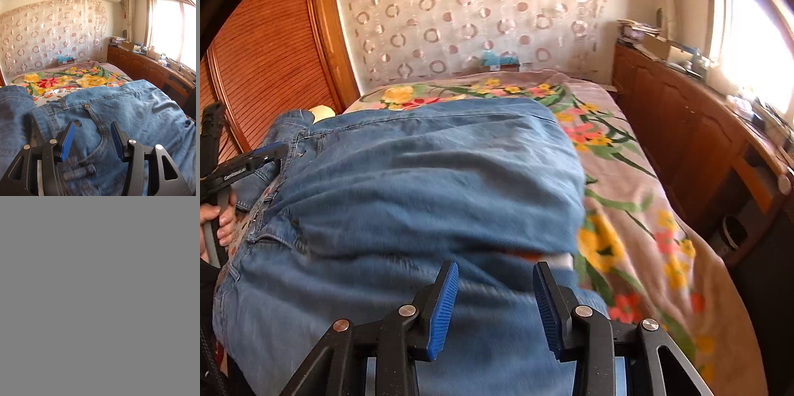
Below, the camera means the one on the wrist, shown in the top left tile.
How far into the scene is the point at <131, 40>, counting from the camera? Roughly is fine. Write numbers in words. -> one hundred fifty-one centimetres
Between the point at <166, 104> and the bed at <68, 78>, how much farther out is the latter? Roughly is fine. Write numbers in words. -> sixty-four centimetres
Can you tell me which is farther away, the point at <91, 147> or the sheer curtain at <50, 40>? -> the sheer curtain at <50, 40>
